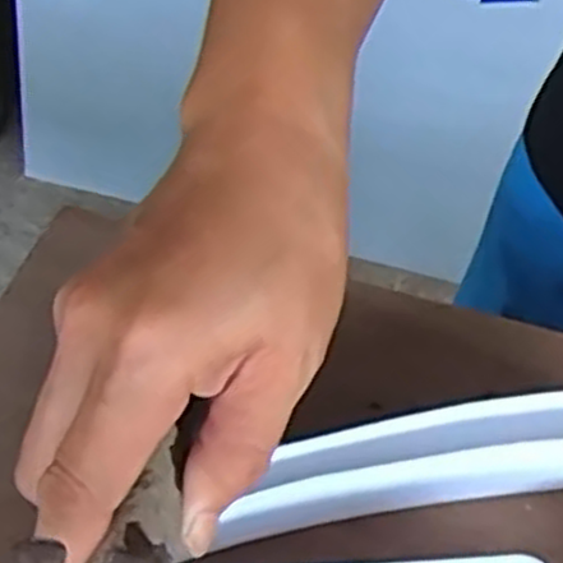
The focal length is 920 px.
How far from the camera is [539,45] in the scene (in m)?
1.265

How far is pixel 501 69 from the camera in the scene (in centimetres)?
127.2

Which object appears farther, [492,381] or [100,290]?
[492,381]

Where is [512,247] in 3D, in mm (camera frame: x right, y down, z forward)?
(156, -24, 630)

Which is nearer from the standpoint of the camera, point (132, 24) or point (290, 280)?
point (290, 280)

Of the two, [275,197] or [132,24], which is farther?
[132,24]

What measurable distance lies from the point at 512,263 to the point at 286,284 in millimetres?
392

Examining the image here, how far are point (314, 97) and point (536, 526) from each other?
0.742ft

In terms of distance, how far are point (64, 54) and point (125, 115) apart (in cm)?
17.7

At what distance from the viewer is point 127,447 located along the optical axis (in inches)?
9.90

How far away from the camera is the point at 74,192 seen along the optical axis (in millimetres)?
1592

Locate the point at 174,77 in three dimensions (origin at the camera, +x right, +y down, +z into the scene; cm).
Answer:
(-20.2, -38.5, 171.7)

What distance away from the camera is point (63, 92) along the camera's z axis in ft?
5.024

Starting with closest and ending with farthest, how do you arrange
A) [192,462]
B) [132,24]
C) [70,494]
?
[70,494], [192,462], [132,24]

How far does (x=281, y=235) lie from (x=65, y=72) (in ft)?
4.419

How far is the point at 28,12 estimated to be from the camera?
141.5cm

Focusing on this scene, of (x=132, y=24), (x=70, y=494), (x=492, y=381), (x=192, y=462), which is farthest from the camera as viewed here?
(x=132, y=24)

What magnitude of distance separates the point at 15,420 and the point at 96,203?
1.244 meters

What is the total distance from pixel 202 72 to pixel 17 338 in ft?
0.662

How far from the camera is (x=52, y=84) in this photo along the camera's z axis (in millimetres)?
1510

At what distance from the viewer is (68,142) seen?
1570 mm

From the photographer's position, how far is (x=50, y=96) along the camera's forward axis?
1515 mm

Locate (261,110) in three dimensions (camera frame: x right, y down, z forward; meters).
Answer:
(-0.007, -0.055, 0.294)
